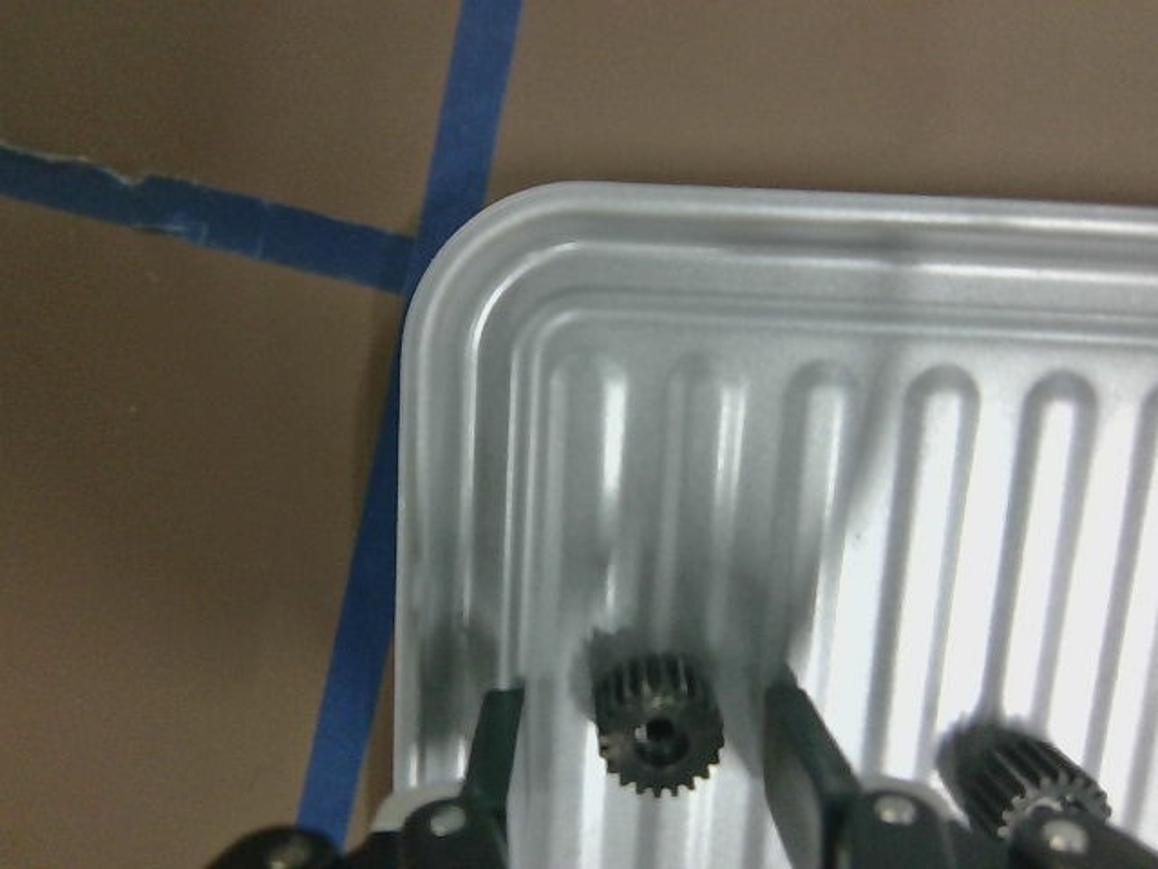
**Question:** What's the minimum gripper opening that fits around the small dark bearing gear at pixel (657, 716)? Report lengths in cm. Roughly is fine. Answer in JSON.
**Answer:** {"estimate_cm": 2}

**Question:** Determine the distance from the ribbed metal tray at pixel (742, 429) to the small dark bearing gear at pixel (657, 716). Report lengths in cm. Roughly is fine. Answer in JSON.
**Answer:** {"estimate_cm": 5}

